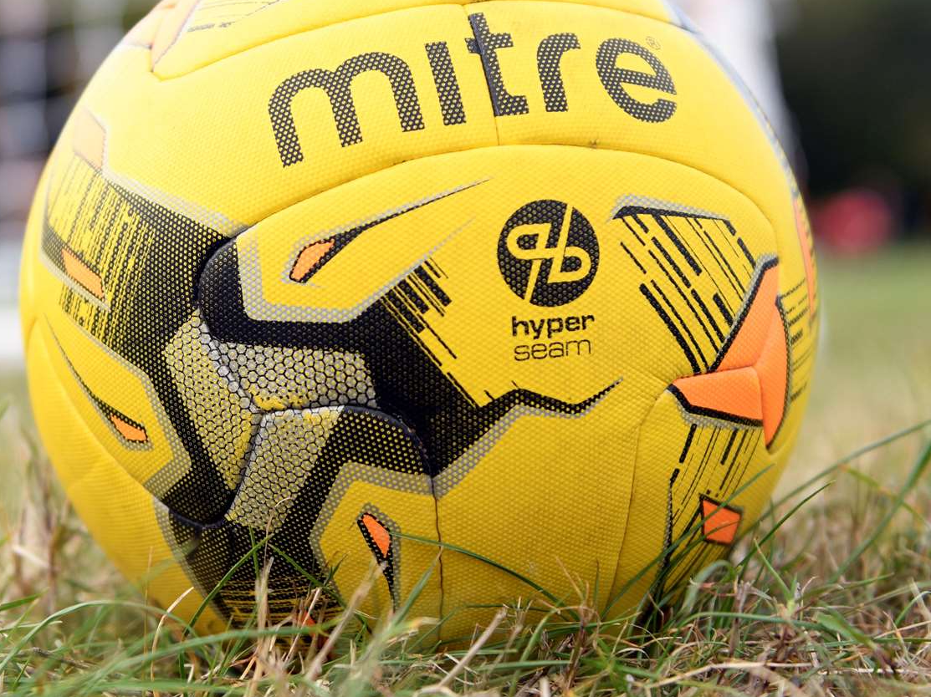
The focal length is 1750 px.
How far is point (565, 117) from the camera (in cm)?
47.9
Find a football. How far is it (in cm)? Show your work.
Pixel: (418, 287)
Edges: (21, 287), (815, 280)
Apparent size = sqrt((815 - 21)**2 + (287 - 280)**2) = 794 px
Actual size ~ 21.7 cm
Depth = focal length * actual size / apparent size = 1750 * 21.7 / 794 = 47.8 cm
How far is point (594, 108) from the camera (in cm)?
48.3
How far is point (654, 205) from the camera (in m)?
0.479
